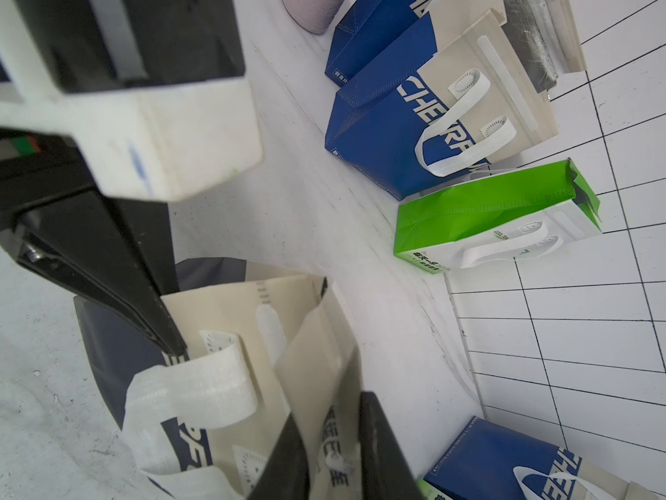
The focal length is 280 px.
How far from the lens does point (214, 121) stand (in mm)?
62

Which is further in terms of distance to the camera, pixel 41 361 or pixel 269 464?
pixel 41 361

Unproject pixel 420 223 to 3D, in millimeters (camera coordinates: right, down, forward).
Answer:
(153, -43, 489)

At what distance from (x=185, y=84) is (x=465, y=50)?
1.143 ft

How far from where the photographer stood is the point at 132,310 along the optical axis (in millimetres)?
123

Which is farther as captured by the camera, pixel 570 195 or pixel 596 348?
pixel 596 348

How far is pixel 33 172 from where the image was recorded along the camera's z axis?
9.5 cm

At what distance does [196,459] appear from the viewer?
0.471 ft

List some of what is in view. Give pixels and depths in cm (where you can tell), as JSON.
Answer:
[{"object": "white fastening strip", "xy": [271, 331]}, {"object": "white handle", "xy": [194, 388], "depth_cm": 13.0}]

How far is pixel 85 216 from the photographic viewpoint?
0.10 meters

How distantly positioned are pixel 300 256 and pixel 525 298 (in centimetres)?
45.5

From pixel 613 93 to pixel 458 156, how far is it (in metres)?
0.24

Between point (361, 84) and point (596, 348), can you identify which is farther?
point (596, 348)

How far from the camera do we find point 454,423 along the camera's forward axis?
1.835 feet

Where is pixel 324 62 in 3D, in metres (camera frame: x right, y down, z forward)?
(-0.015, -0.313, 0.500)

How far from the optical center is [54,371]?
246 millimetres

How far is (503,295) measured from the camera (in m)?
0.57

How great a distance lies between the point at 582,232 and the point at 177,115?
0.49 meters
